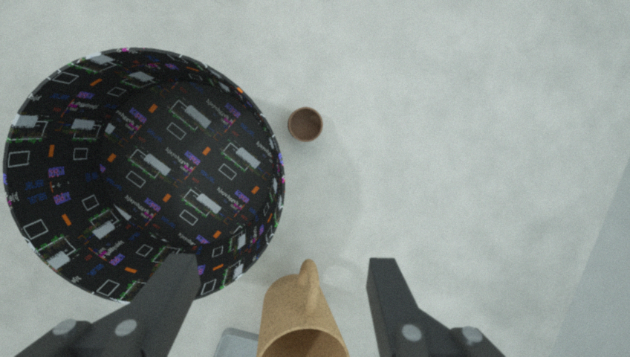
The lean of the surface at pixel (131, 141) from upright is 90°.
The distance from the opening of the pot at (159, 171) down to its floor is 97 millimetres.
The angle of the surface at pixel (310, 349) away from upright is 3°.
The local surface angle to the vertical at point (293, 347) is 3°.
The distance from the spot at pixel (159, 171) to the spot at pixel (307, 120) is 155 millimetres.
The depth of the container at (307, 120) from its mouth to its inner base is 17 millimetres.
